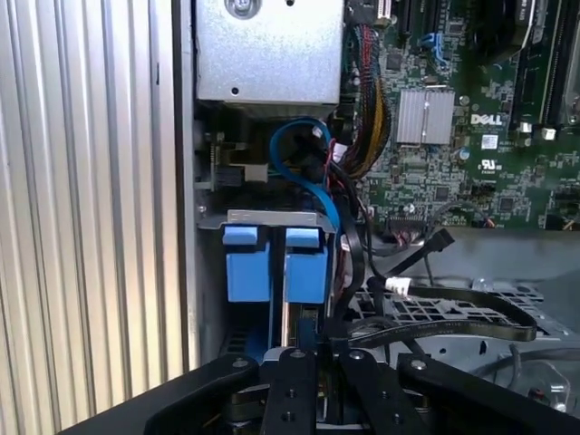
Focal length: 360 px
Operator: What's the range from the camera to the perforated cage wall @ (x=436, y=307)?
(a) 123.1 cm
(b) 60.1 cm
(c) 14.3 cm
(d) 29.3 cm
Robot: d
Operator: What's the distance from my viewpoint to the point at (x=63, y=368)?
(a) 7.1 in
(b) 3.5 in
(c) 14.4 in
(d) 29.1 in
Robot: c
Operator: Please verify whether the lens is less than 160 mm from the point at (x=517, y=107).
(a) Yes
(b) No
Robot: b
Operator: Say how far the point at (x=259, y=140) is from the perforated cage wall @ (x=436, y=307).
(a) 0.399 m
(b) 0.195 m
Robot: b
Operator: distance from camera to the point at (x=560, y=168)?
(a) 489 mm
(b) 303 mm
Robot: b
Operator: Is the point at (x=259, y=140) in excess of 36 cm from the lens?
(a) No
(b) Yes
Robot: a
